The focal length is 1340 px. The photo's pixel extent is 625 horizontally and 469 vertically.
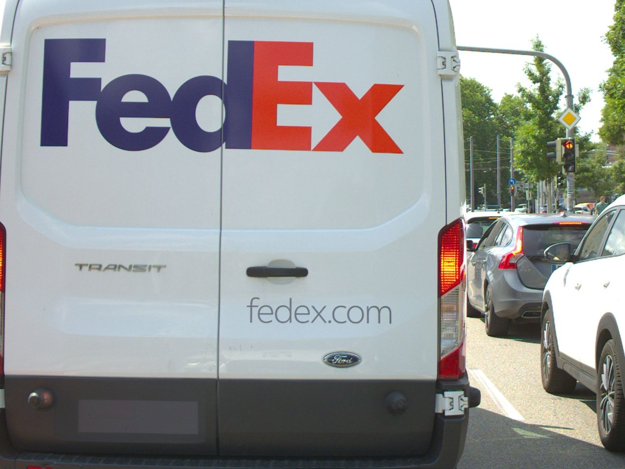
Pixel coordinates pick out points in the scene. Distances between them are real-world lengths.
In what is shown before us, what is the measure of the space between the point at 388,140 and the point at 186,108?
0.80m

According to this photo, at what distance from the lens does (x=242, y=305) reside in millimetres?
5142

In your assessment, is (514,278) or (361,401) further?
(514,278)

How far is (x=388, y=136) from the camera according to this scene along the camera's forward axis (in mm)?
5250

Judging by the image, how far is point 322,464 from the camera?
203 inches

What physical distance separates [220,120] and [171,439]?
1236 millimetres

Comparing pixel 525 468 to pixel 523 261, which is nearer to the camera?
pixel 525 468

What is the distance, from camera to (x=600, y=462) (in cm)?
817

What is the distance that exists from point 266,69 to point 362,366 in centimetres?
120

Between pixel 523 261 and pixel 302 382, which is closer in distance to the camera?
pixel 302 382

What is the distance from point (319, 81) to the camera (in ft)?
17.2

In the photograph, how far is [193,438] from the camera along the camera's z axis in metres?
5.20

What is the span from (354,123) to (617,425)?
395 centimetres

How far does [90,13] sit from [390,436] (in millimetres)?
2002

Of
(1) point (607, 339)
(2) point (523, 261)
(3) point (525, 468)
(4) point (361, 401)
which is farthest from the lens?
(2) point (523, 261)

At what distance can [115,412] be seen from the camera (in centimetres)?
524

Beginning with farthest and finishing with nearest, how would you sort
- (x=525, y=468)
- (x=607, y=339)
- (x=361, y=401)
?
(x=607, y=339) > (x=525, y=468) > (x=361, y=401)

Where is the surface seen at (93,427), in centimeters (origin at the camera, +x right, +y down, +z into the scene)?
(-84, 73, 513)

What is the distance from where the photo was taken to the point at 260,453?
5138mm

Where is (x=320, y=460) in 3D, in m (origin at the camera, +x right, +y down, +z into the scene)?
(0.03, 0.86, 5.12)

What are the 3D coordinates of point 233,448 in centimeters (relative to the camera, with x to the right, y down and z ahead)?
(-30, 82, 515)

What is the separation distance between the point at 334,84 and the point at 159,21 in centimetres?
73

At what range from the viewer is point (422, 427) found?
5120 mm
